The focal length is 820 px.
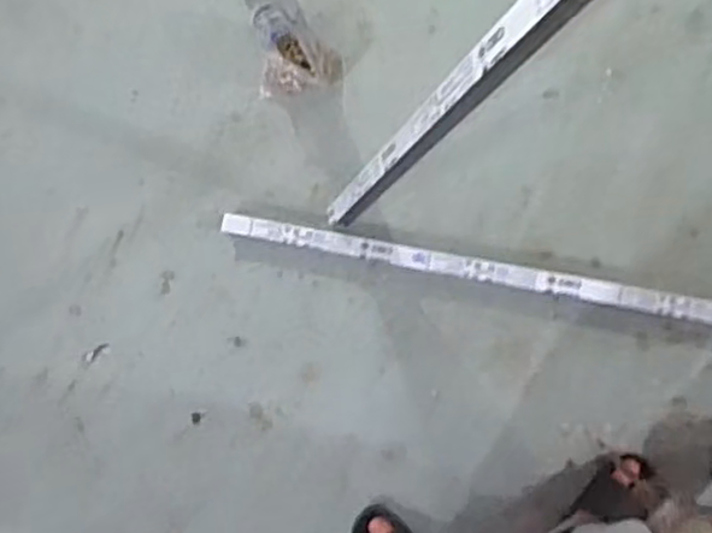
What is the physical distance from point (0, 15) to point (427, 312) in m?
0.989

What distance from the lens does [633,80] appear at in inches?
57.33

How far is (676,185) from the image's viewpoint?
1.400 meters

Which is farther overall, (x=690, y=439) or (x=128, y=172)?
(x=128, y=172)

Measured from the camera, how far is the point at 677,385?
136.1 cm

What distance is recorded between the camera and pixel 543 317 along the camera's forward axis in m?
1.391

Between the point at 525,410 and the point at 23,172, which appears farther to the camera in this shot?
the point at 23,172

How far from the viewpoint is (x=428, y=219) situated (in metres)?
1.471

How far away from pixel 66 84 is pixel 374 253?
0.674 m

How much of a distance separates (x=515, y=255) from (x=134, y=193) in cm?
71.0

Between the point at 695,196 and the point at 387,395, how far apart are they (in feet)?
2.031

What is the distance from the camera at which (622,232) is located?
141.0cm

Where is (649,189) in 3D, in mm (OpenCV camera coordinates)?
(500, -130, 1413)

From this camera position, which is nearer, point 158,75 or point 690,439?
point 690,439

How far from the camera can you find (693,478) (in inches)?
53.12

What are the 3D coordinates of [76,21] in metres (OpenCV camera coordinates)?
(-0.528, -0.461, 1.559)

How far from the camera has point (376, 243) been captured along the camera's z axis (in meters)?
1.438

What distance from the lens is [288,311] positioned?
1.470 meters

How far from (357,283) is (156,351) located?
391mm

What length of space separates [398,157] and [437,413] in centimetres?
48.8

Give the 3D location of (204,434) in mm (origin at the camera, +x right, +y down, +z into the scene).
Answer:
(-274, 304, 1449)
